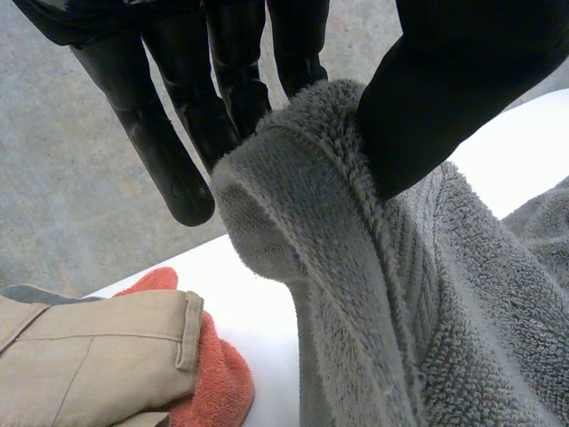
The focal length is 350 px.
Relative to the camera, the tan garment near (90, 357) sits at a depth of 22.6 cm.
The orange cloth near (214, 391) sits 24.1 cm from the camera.
Of the spot at (44, 267) and the spot at (186, 310), the one nearer the lens is the spot at (186, 310).
The camera is separated from the spot at (124, 270) by 63.3 cm.
The z-distance from the camera to the spot at (492, 143) is 61.3 cm.
The spot at (155, 356) appears at a camera distance of 23.7 cm.
Measured from the camera, the spot at (170, 393) is 23.9 cm away.
The distance from the camera to the spot at (543, 151) is 50.1 cm.
